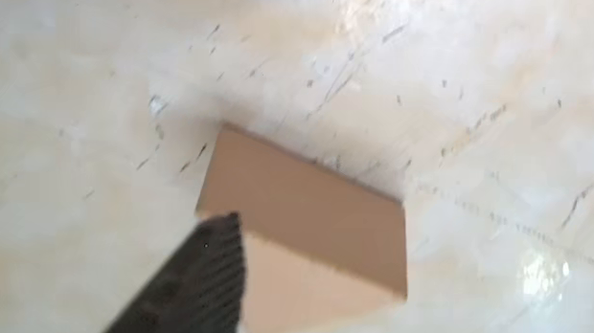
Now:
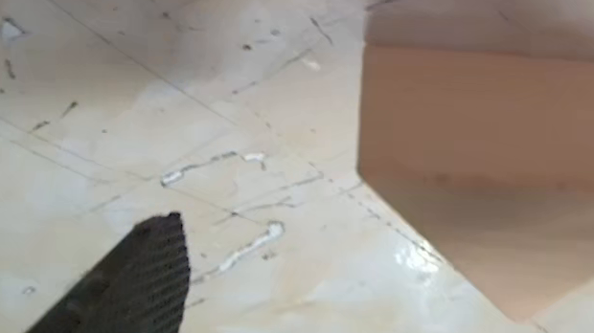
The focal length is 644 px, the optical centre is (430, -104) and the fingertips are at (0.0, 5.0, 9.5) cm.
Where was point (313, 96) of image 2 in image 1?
[360, 109]
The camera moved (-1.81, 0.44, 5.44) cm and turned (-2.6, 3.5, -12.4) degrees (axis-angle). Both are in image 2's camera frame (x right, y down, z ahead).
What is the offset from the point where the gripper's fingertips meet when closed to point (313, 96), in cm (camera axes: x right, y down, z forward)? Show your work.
Same point in image 1: (360, 109)
Lens distortion: small, but non-square pixels can throw off triangulation
Estimated depth: about 12.3 cm
Right of the camera: about -2.2 cm
Down from the camera: about 3.6 cm
From the fingertips = (right, down, depth) - fingertips = (-2.2, 3.6, 12.3) - (0.0, 5.0, 9.5) = (-2.2, -1.4, 2.8) cm
Is that point where the fingertips would close? no
